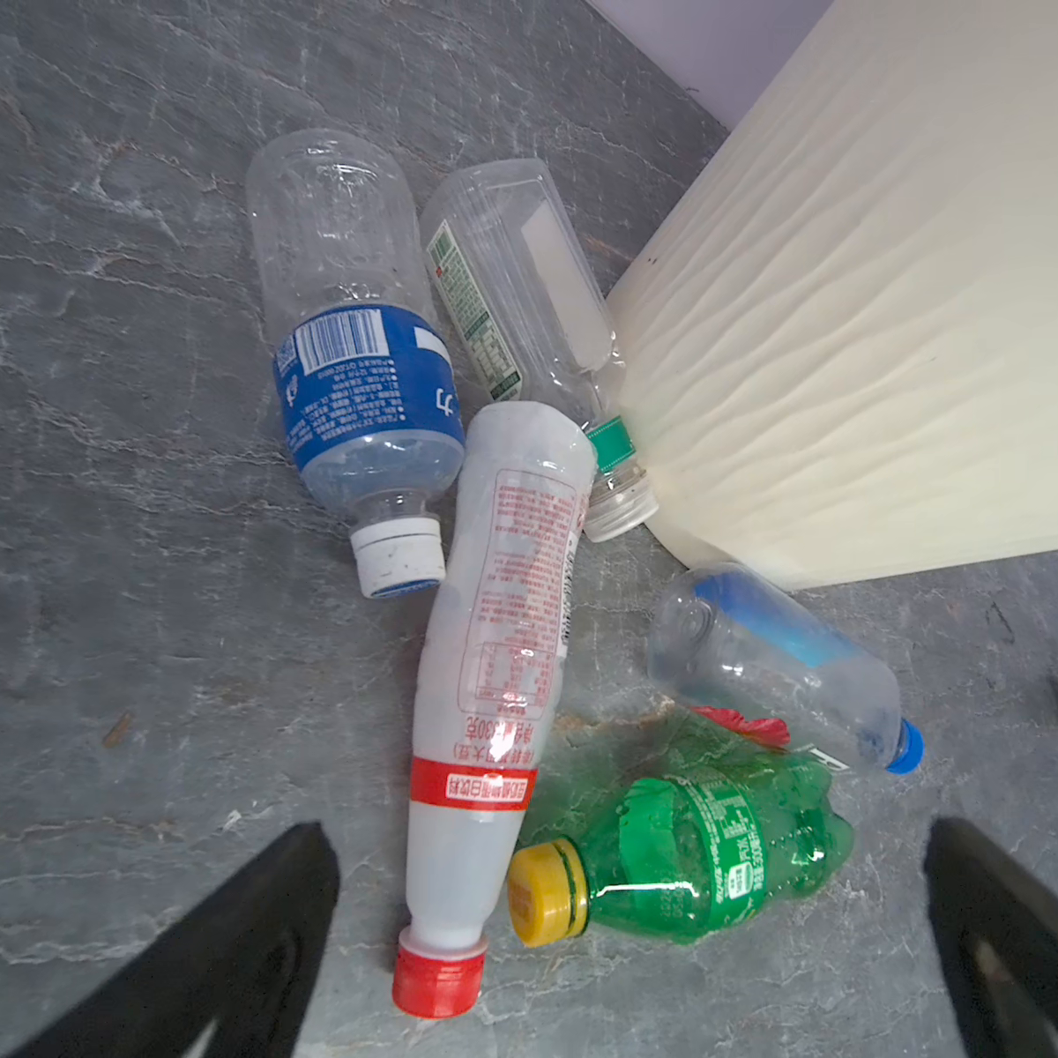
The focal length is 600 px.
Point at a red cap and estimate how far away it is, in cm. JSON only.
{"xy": [438, 986], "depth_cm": 19.9}
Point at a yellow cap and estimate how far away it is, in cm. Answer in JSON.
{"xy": [544, 879], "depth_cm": 21.4}
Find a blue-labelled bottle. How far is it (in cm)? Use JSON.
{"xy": [368, 398], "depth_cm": 20.1}
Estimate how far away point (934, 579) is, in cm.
49.6
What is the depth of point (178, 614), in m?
0.208
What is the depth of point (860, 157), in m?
0.187
